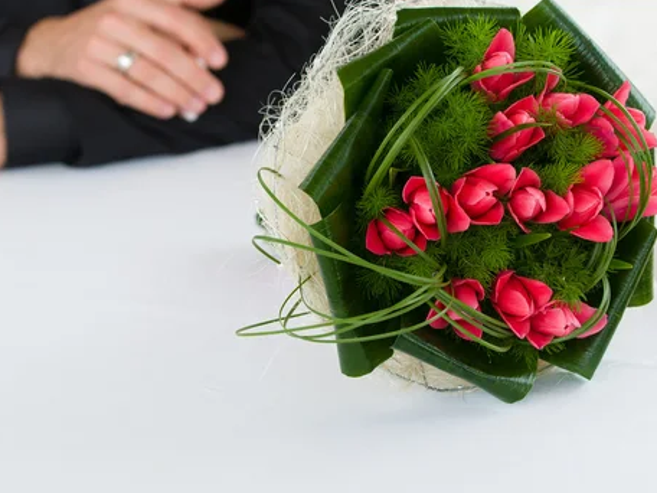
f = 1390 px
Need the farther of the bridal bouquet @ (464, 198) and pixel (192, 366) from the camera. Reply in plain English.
Between the bridal bouquet @ (464, 198) and pixel (192, 366), the more distant from the lens is pixel (192, 366).
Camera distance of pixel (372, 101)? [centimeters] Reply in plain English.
Relative to the camera, pixel (372, 101) sits at a depth of 96.3 cm.
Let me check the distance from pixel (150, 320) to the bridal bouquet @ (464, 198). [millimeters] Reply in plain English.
Going straight from pixel (150, 320) to the bridal bouquet @ (464, 198) covers 348 mm.
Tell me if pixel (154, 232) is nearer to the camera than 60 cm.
No.
